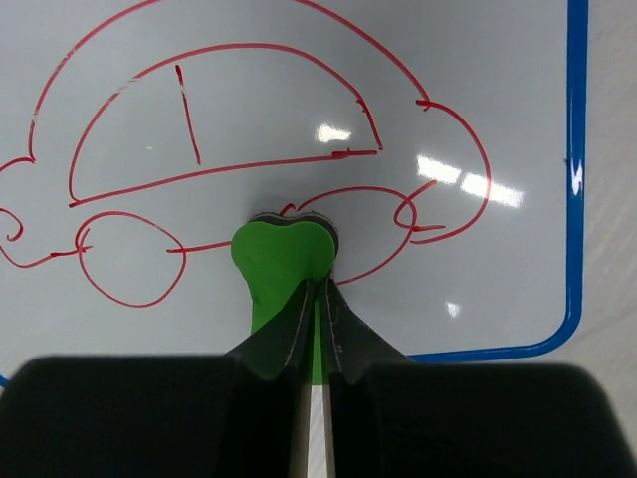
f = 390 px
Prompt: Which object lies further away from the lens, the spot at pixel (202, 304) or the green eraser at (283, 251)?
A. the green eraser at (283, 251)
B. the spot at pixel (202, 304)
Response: B.

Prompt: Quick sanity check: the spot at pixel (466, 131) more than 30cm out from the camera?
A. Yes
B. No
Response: B.

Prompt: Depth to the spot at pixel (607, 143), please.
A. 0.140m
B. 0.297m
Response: A.

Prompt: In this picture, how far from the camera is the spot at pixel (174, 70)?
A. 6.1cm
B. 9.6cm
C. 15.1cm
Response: C.

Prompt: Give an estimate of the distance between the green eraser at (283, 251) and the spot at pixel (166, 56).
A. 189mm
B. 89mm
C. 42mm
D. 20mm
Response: B.

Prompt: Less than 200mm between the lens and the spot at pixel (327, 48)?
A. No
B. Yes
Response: B.

